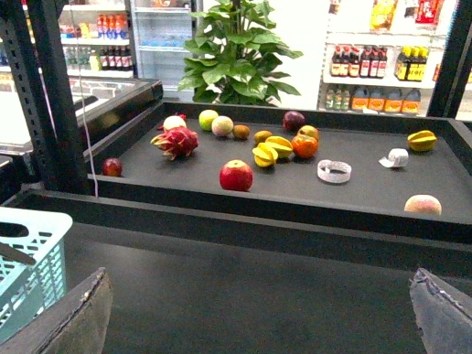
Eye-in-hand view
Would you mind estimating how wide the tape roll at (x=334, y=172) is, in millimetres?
99 mm, roughly.
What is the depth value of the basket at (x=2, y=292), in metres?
The basket at (x=2, y=292) sits about 0.45 m away.
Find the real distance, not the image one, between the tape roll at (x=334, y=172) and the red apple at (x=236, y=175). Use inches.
They're about 13 in apart.
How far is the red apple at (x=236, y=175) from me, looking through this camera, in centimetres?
About 104 cm from the camera.
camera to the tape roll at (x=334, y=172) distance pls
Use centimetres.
Looks like 115 cm.
